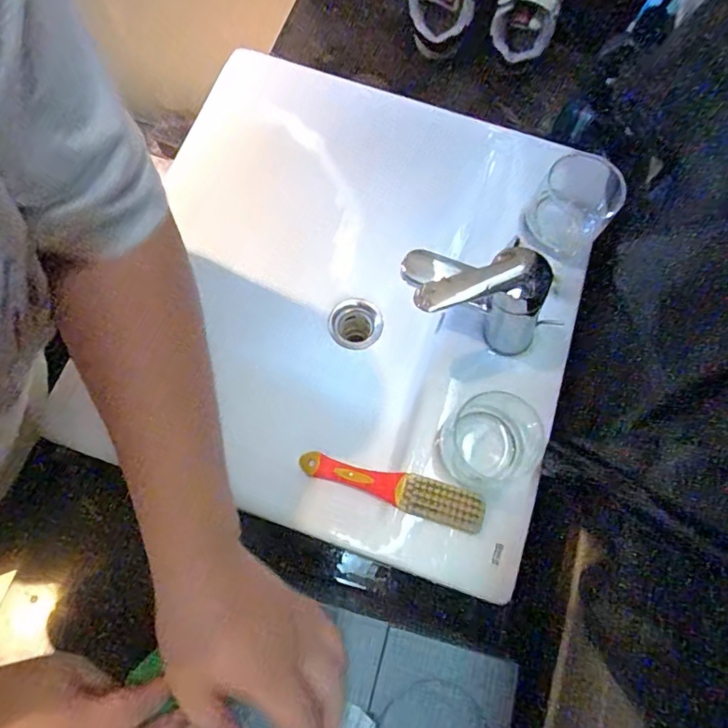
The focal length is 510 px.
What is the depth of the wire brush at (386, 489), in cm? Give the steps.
Opposite edges: (300, 457), (484, 517)
Real size parallel to the image plane: about 16.7 cm
Apparent size = sqrt((484 - 300)^2 + (517 - 457)^2) = 194 px
Depth = focal length * real size / apparent size = 510 * 16.7 / 194 = 43.9 cm
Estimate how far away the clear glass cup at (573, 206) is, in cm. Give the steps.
Opposite edges: (608, 160), (538, 251)
Real size parallel to the image plane: about 10.8 cm
Apparent size = sqrt((608 - 538)^2 + (251 - 160)^2) = 115 px
Depth = focal length * real size / apparent size = 510 * 10.8 / 115 = 47.9 cm
